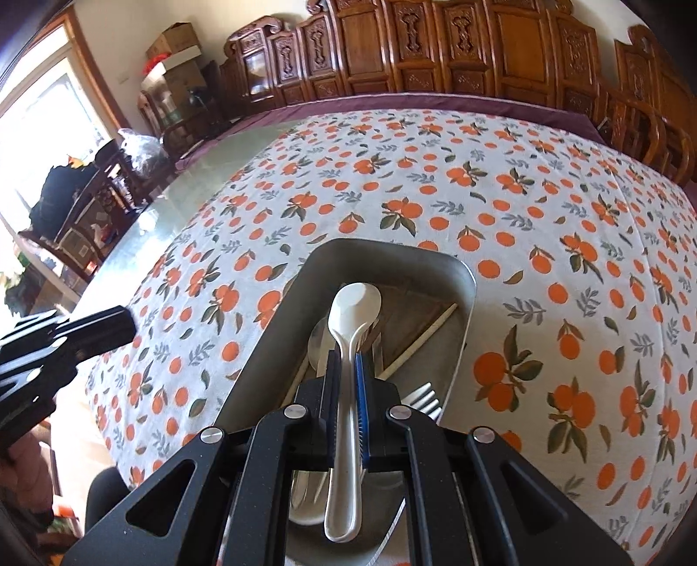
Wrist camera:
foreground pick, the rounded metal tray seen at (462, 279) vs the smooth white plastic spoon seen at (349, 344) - the smooth white plastic spoon
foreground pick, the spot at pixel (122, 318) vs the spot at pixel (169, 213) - the spot at pixel (122, 318)
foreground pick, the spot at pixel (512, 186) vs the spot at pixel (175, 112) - the spot at pixel (512, 186)
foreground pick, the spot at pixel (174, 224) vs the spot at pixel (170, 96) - the spot at pixel (174, 224)
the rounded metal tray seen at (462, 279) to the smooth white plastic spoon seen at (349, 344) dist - 4 in
